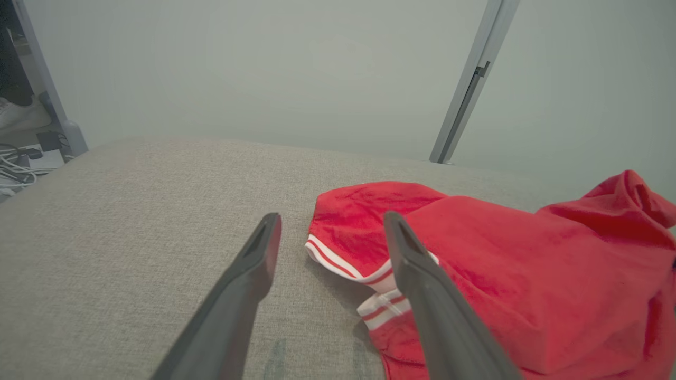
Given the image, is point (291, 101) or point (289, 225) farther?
point (291, 101)

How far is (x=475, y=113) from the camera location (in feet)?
2.210

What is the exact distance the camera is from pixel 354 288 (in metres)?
0.193

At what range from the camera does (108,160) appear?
0.313 m

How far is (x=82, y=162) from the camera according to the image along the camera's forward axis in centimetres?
31.0

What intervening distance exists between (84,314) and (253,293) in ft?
0.530

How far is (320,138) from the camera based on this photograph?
2.274 ft

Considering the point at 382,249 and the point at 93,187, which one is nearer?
the point at 382,249

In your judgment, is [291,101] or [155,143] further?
[291,101]

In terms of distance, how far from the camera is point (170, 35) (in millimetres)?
545

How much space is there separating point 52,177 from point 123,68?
450mm

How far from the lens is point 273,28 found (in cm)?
54.7

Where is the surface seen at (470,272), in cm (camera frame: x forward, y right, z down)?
(16.5, 8.4, 4.5)

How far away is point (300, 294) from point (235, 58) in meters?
0.592

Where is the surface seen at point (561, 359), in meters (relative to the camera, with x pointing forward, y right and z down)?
(0.135, 0.121, 0.086)

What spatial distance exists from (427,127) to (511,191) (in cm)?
37.2

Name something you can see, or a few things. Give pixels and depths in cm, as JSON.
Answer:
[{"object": "upright post", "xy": [464, 95], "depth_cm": 64.7}]

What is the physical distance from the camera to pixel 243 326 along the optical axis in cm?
6.8
